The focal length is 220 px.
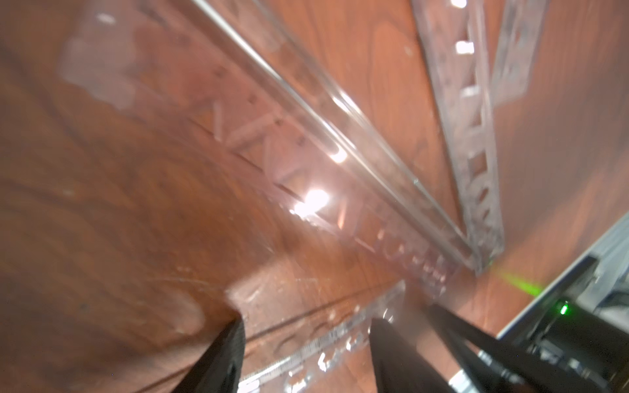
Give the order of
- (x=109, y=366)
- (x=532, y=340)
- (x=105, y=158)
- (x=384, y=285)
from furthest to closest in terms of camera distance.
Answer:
(x=532, y=340) → (x=384, y=285) → (x=109, y=366) → (x=105, y=158)

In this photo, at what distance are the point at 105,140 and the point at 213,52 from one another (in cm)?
3.6

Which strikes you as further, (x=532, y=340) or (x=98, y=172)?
(x=532, y=340)

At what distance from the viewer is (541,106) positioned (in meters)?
0.13

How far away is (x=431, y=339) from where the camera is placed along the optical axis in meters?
0.19

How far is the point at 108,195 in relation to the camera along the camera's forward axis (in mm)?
62

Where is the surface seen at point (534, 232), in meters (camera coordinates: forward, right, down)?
(0.195, 0.199, 0.026)

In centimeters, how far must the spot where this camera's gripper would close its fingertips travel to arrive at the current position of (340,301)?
3.0

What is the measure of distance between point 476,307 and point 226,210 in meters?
0.24

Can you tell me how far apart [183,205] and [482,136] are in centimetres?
14.5

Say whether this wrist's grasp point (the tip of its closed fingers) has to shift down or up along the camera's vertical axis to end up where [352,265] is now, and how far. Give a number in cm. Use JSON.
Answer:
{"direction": "up", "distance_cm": 2.0}

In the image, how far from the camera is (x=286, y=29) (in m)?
0.06

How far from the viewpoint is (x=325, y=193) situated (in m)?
0.09

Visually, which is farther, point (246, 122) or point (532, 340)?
point (532, 340)

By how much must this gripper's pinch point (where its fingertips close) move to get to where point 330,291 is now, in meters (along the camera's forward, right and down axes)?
(0.019, 0.010, -0.007)

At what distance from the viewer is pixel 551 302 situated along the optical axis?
281mm

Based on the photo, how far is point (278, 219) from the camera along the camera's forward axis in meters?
0.09

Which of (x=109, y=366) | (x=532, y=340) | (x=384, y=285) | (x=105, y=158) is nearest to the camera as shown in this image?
(x=105, y=158)

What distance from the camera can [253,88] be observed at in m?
0.07

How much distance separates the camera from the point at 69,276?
0.214 ft

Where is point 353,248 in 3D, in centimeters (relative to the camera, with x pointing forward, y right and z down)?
(10.9, 2.2, 2.2)

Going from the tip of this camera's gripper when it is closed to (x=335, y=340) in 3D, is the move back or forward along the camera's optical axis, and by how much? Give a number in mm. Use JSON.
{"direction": "forward", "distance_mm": 37}

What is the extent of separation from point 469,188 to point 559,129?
84 mm

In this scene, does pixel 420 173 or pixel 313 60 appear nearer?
pixel 313 60

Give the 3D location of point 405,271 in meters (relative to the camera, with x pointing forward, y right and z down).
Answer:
(0.135, 0.058, 0.040)

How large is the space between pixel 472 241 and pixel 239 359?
0.527 feet
